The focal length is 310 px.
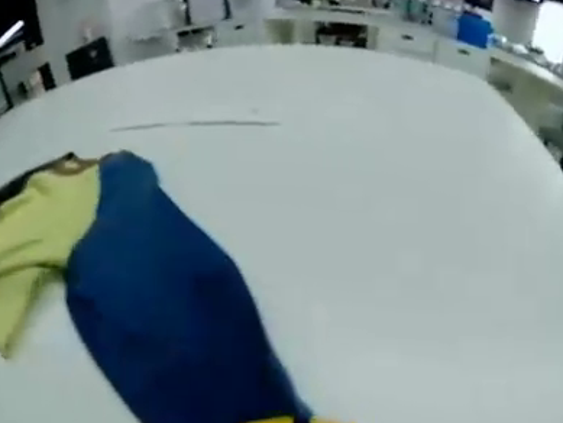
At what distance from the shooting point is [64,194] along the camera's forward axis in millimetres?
301

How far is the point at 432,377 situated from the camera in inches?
5.67

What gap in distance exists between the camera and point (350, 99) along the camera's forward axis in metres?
0.462

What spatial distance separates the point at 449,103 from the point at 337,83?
0.209 metres

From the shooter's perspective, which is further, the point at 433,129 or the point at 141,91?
the point at 141,91

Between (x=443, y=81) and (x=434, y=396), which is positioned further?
(x=443, y=81)

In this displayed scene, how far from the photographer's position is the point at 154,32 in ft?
6.825

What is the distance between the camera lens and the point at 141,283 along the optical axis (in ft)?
0.615

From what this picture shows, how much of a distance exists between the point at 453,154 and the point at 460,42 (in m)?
1.961

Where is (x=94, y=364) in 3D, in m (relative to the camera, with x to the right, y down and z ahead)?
(-0.128, 0.094, 0.157)

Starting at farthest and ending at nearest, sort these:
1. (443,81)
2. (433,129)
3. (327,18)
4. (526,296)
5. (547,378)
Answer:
1. (327,18)
2. (443,81)
3. (433,129)
4. (526,296)
5. (547,378)

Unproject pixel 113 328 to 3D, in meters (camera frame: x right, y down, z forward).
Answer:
(-0.109, 0.069, 0.163)

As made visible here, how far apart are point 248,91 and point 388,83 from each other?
271 mm

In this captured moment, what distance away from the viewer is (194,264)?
7.75 inches

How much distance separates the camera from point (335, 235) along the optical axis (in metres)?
0.234

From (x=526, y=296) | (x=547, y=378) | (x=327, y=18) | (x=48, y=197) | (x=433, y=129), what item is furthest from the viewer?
(x=327, y=18)

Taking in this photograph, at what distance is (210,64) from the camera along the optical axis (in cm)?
71.1

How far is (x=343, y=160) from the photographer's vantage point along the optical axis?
0.318 meters

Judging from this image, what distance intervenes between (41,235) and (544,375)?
1.530 feet

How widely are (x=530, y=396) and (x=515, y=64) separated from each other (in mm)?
2554

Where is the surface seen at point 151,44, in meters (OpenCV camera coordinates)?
(-1.145, -1.560, 2.266)

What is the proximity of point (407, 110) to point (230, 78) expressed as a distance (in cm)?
34.5

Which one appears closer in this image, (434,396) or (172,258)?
(434,396)
